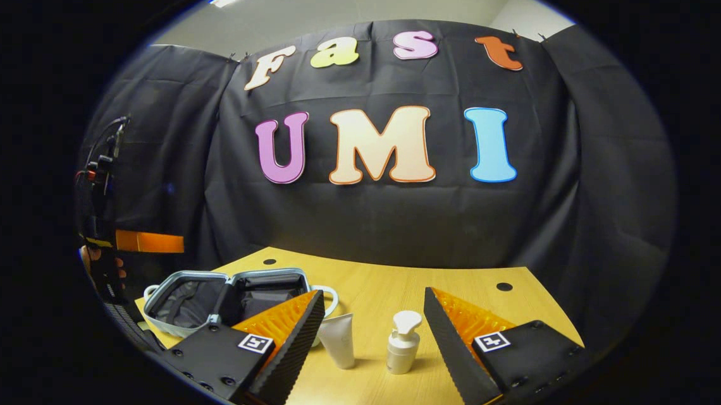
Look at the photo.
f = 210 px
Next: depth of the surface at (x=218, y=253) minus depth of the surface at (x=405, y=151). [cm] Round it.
31cm.

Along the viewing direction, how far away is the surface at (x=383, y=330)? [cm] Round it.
37cm.

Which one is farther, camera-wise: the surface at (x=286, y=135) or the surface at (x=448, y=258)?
The surface at (x=286, y=135).

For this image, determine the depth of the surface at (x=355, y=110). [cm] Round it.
71cm.

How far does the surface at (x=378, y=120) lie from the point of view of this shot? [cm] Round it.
70cm.

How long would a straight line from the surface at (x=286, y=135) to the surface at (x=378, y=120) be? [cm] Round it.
38cm.

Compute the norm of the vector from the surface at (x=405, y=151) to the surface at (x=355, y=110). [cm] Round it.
28cm.

